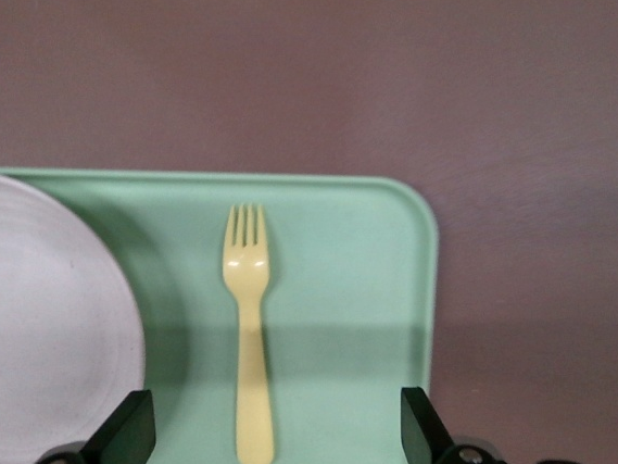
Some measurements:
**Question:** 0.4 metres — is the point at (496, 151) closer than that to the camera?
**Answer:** Yes

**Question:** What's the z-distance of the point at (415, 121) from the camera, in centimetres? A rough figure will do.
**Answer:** The distance from the camera to the point at (415, 121) is 24 centimetres.

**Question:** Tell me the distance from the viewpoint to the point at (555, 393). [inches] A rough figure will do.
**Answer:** The point at (555, 393) is at a depth of 10 inches.

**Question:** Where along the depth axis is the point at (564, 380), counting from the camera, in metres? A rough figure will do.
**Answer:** The point at (564, 380) appears at a camera distance of 0.24 metres.

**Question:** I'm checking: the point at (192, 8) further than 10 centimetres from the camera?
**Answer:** Yes

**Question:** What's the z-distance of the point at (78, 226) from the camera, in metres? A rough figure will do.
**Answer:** The point at (78, 226) appears at a camera distance of 0.24 metres.

